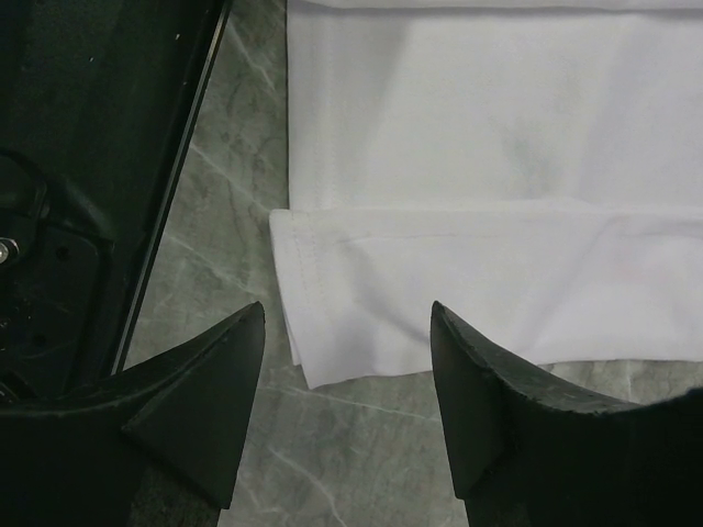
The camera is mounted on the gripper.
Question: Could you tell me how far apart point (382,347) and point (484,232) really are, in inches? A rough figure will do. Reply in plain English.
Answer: Point (382,347) and point (484,232) are 3 inches apart.

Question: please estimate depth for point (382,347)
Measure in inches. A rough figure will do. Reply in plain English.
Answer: From where the picture was taken, point (382,347) is about 8 inches away.

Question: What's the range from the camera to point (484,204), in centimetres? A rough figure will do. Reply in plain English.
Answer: Along the camera's viewing axis, point (484,204) is 20 centimetres out.

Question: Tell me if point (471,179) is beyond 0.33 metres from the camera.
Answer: no

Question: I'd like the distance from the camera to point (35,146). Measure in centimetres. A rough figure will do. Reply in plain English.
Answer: Looking through the camera, point (35,146) is about 18 centimetres away.

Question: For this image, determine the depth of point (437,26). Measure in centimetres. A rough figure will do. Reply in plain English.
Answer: Along the camera's viewing axis, point (437,26) is 19 centimetres out.

